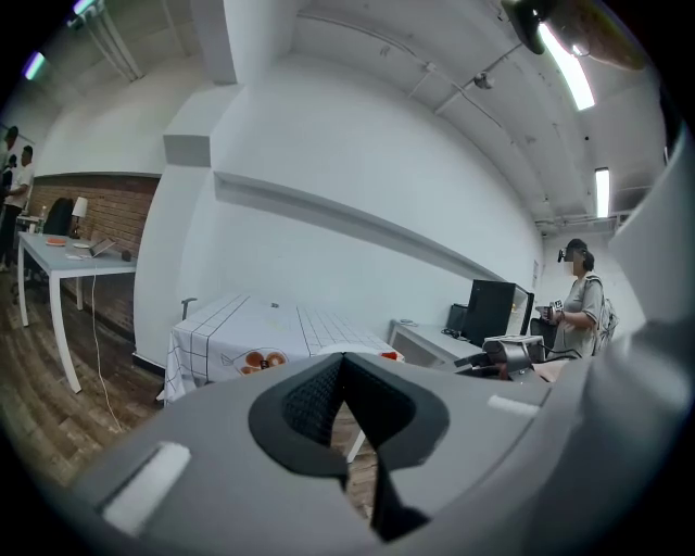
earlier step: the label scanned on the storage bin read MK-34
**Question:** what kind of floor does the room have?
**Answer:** it's a brown wood-look floor.

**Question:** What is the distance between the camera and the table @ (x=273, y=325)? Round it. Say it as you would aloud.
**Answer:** Fifty-nine centimetres.

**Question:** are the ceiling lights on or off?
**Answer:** they're on

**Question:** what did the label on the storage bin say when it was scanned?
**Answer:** the storage bin's label read MK-34.

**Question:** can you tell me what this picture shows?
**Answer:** it's a wide fisheye view past a gripper into a white-walled room with a cloth-covered table, some desks, and a few people standing off to the sides.

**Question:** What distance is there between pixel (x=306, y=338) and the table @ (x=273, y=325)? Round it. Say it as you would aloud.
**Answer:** Fifteen centimetres.

